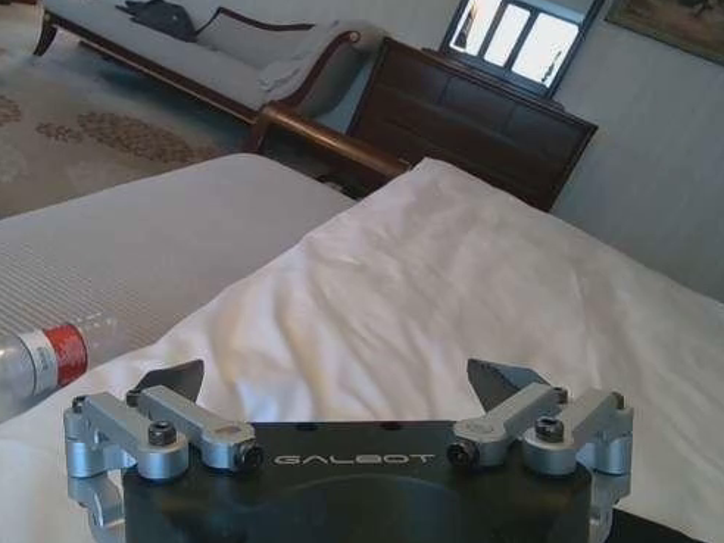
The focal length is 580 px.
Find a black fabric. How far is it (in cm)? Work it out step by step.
Pixel: (161, 16)
Edges: (125, 1), (195, 28)
Apparent size = √((195 − 125)² + (28 − 1)²) = 75 px
True size ≈ 45.7 cm
Depth = focal length × true size ÷ apparent size = 580 × 45.7 ÷ 75 = 353.4 cm
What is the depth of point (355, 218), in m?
1.011
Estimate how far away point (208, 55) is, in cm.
309.4
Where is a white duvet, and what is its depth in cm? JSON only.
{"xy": [436, 274], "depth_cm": 84.6}
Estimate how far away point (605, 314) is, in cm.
94.4
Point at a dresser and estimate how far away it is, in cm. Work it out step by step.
Pixel: (426, 106)
Edges: (368, 85), (571, 169)
Apparent size = √((571 − 368)² + (169 − 85)²) = 220 px
True size ≈ 107.8 cm
Depth = focal length × true size ÷ apparent size = 580 × 107.8 ÷ 220 = 284.2 cm
